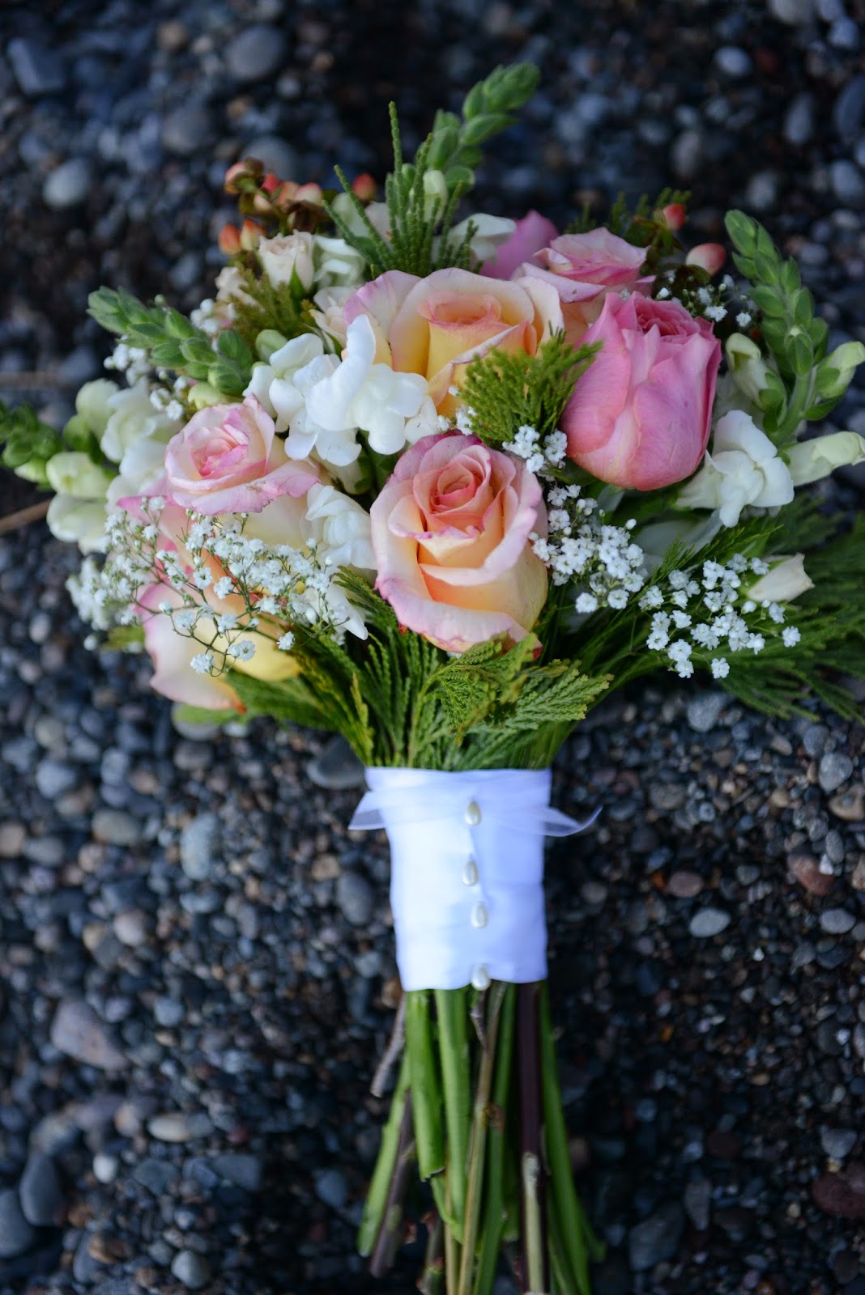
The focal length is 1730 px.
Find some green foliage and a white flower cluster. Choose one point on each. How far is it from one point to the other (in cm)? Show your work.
Green foliage: at (435, 180), depth ≈ 61.1 cm
White flower cluster: at (713, 614), depth ≈ 61.0 cm
Difference across the image ≈ 18.2 cm
Depth difference = 61.1 - 61.0 = 0.1 cm
Distance = √(difference across the image² + depth difference²) = √(18.2² + 0.1²) = 18.2 cm
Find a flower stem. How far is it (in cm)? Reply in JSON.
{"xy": [454, 1091], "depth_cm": 66.8}
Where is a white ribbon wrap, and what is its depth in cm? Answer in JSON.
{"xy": [465, 872], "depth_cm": 65.7}
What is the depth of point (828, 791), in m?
0.731
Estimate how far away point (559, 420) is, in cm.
57.7
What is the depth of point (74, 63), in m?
0.873
